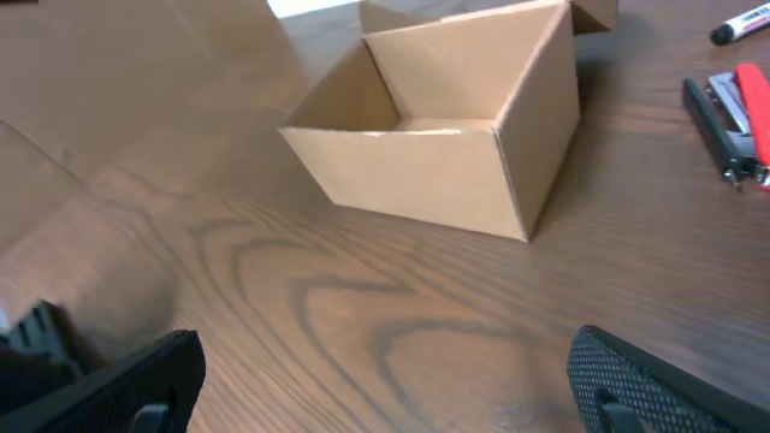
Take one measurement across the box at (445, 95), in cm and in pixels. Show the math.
Real span ≈ 21.2 cm
Endpoints: (329, 74), (577, 121)
Span in the image = √((577 − 329)² + (121 − 74)²) = 252 px
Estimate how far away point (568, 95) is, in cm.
28.0
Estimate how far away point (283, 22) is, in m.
0.916
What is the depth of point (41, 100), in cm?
70.8
